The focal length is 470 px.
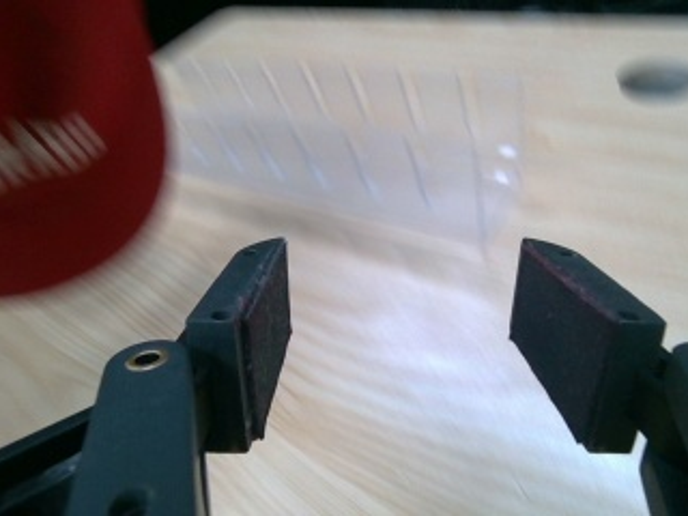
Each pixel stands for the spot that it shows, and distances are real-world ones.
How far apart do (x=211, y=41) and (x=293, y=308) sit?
450 mm

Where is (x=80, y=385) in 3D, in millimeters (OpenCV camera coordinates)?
(-153, 75, 278)

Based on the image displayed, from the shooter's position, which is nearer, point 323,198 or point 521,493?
point 521,493

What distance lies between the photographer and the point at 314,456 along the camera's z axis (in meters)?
0.212

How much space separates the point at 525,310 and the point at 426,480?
0.130 meters

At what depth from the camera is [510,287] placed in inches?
9.50

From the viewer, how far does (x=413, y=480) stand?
0.194m

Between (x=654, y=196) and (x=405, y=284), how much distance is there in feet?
0.490

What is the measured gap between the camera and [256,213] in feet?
1.106

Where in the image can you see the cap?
[29, 138]

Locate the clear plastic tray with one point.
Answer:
(362,138)

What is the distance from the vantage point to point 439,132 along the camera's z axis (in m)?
0.301

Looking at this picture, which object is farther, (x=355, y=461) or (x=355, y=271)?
(x=355, y=271)

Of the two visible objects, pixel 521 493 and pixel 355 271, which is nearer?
pixel 521 493

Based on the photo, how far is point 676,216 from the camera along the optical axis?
24.2 cm

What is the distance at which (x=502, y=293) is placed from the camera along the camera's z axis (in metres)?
0.240

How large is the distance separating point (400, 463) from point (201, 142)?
0.257 metres

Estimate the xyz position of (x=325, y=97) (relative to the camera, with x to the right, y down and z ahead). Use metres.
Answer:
(-0.013, -0.114, 0.333)

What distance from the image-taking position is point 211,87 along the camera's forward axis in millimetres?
391
